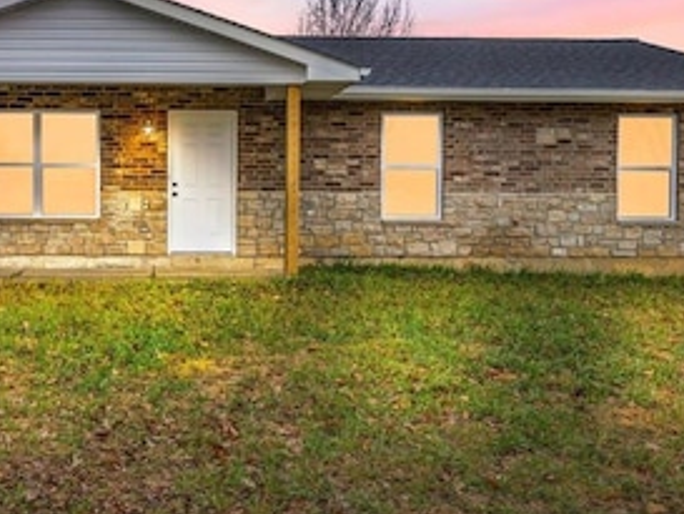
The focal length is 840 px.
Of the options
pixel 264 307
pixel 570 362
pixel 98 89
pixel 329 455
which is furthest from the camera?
pixel 98 89

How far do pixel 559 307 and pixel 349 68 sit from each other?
13.2 ft

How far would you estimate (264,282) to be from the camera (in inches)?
459

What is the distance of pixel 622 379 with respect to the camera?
7.63 metres

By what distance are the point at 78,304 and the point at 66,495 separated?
5.44 metres

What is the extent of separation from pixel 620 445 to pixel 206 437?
2667 mm

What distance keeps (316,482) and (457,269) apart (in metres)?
9.20

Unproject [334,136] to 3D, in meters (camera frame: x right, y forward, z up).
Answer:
(-0.16, 13.44, 1.91)

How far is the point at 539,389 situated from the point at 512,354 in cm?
107

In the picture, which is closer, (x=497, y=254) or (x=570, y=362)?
(x=570, y=362)

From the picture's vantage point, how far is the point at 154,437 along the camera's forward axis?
17.7 feet

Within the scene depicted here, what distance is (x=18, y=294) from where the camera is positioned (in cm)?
1013

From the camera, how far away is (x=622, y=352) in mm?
8650

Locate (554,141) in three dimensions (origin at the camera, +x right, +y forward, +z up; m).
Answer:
(3.26, 14.18, 1.86)

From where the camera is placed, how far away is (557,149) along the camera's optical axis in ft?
46.5

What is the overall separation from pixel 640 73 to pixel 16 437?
40.4 ft

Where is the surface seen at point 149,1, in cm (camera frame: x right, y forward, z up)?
(-258, 1087, 345)

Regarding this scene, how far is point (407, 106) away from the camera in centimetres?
1373

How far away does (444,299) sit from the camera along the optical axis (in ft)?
36.0

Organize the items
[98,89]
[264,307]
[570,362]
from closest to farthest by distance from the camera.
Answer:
[570,362] → [264,307] → [98,89]

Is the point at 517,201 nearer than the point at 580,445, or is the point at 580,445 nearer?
the point at 580,445

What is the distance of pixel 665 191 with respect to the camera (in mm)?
14625

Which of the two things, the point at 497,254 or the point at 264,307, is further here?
the point at 497,254
